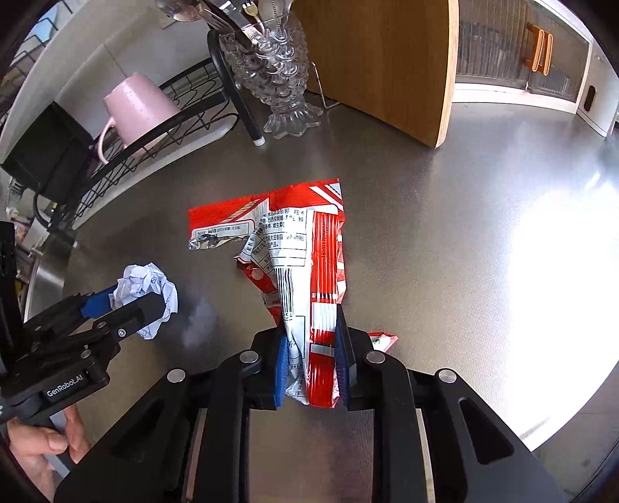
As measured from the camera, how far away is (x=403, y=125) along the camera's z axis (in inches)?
7.40

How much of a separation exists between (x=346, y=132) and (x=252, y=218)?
6.27 inches

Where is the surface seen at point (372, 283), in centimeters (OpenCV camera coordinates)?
(4.0, 1.8, 14.5)

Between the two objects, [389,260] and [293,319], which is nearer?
[293,319]

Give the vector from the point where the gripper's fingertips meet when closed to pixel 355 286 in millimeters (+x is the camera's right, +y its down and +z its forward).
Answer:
(28, -17, 18)

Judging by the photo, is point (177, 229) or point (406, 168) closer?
point (406, 168)

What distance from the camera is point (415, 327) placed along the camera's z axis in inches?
5.01

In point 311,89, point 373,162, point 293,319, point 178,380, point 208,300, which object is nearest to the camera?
point 178,380

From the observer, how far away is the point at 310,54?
19.5 centimetres

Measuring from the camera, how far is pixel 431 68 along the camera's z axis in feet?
0.373

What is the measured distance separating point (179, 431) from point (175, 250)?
0.600ft

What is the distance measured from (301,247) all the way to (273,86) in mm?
171

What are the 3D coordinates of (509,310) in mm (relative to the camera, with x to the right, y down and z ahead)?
(132, 37, 113)

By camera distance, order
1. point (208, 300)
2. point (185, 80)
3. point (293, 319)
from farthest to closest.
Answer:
1. point (185, 80)
2. point (208, 300)
3. point (293, 319)

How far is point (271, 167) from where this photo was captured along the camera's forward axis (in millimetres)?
211

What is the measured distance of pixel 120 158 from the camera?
180mm

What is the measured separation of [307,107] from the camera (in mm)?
219

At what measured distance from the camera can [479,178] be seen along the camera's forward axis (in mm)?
158

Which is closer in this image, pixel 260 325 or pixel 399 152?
pixel 260 325

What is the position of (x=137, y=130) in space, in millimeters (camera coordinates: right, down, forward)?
(-206, -148, 202)

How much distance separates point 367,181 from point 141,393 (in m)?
0.269

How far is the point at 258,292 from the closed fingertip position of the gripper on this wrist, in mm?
49

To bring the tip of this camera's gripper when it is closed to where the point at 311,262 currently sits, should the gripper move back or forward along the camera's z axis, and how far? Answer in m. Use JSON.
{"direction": "back", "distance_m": 0.035}

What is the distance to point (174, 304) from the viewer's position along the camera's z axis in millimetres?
155

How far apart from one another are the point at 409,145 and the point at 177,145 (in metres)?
0.247

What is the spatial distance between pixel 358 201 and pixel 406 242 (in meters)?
0.048

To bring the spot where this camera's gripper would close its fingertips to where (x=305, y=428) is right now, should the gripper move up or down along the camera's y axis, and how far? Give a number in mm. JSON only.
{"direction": "down", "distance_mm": 68}
